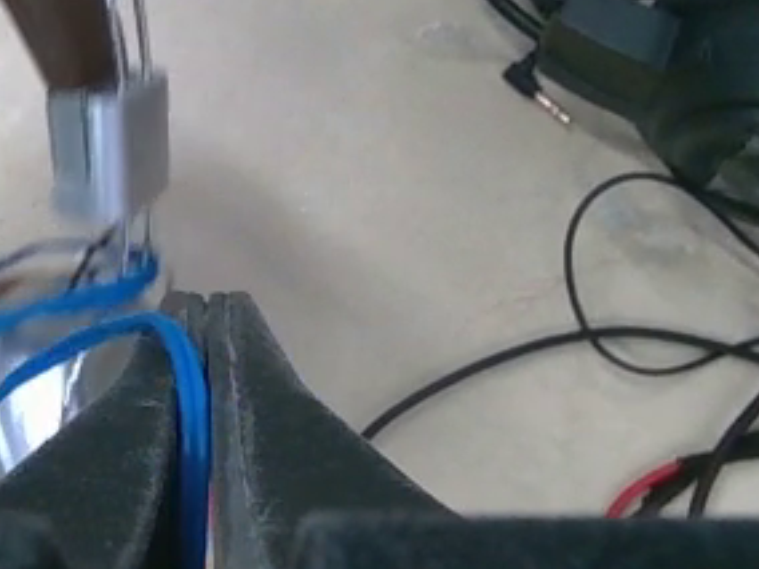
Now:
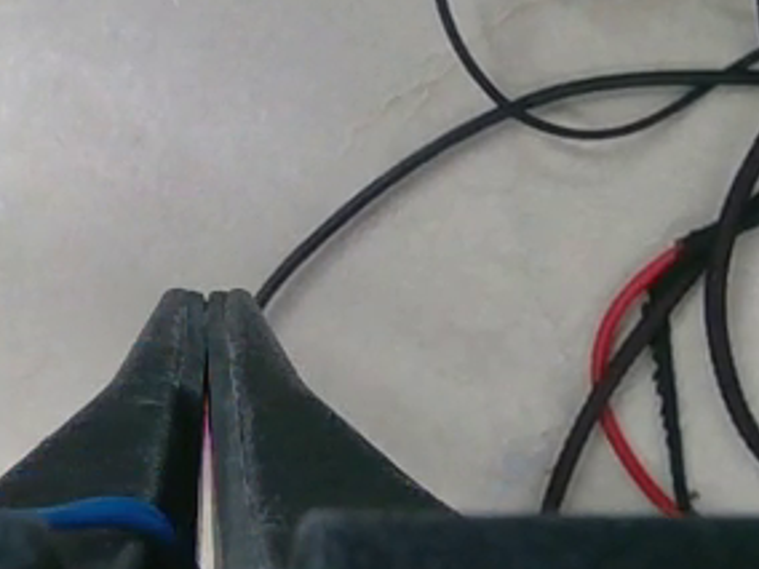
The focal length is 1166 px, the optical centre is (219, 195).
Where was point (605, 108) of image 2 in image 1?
[650, 351]
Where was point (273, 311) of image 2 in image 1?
[377, 436]
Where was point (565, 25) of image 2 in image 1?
[633, 282]
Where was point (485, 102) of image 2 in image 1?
[571, 325]
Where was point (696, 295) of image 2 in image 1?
[684, 499]
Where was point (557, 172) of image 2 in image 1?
[603, 387]
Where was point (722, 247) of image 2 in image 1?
[711, 471]
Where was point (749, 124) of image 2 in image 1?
[745, 388]
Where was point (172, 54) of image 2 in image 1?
[340, 223]
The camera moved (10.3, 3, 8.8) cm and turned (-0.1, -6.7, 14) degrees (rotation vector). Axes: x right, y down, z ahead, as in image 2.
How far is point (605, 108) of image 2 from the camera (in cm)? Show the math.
In image 1: (650, 351)
Lens distortion: small
With the camera's turn undone = (650, 351) rotated by (0.1, 6.7, -14) degrees = (838, 225)
Shift in x = 838 - 605 = 233 px
Pixels from centre = 838 - 219 = 619 px
Depth = (focal length * move right - pixels from centre * move ahead) / shift = (1166 * 10.3 - 619 * 8.8) / 233 = (12009.8 - 5447.2) / 233 = 6562.6 / 233 = 28.2 cm
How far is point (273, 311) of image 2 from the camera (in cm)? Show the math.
In image 1: (377, 436)
Lens distortion: small
With the camera's turn undone = (377, 436) rotated by (0.1, 6.7, -14) degrees = (573, 377)
Shift in x = 573 - 273 = 300 px
Pixels from centre = 573 - 219 = 354 px
Depth = (focal length * move right - pixels from centre * move ahead) / shift = (1166 * 10.3 - 354 * 8.8) / 300 = (12009.8 - 3115.2) / 300 = 8894.6 / 300 = 29.6 cm
